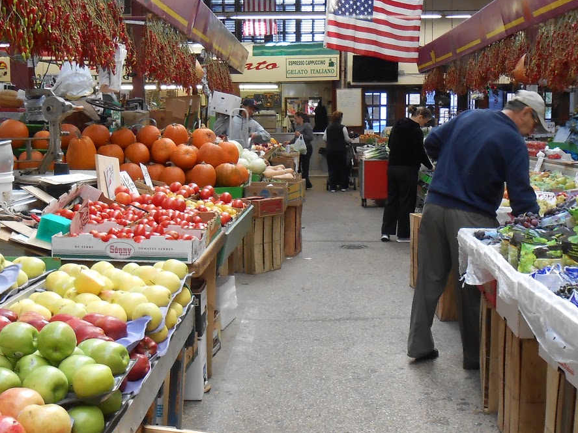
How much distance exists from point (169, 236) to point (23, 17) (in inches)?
59.6

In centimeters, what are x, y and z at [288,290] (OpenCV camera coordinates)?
(-1, 72, 703)

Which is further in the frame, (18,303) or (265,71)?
(265,71)

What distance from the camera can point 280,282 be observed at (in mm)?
7377

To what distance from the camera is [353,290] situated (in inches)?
278

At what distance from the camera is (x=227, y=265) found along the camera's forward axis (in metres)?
7.59

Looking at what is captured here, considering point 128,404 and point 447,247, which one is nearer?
point 128,404

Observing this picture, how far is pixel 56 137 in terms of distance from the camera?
5.98m

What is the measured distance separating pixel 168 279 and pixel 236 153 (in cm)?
430

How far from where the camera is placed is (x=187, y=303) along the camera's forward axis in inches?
132

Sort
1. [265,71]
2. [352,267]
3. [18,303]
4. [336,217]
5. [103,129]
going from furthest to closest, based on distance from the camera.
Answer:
[265,71]
[336,217]
[352,267]
[103,129]
[18,303]

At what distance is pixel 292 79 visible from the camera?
68.1 ft

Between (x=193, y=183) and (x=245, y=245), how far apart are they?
4.60ft

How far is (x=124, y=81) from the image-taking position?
17.4 metres

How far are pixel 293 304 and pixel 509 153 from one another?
2.74 m

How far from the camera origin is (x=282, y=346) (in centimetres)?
533

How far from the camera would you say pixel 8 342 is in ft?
6.87

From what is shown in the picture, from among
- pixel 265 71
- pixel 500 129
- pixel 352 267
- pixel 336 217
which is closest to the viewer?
pixel 500 129

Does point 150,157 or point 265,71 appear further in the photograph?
point 265,71

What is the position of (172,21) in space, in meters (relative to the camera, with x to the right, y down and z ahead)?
(-1.40, -2.34, 8.69)

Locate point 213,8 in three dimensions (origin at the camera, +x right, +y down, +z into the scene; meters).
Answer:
(-2.12, -5.85, 20.35)

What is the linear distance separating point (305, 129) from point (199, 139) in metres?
10.3

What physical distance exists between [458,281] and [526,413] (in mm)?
1713
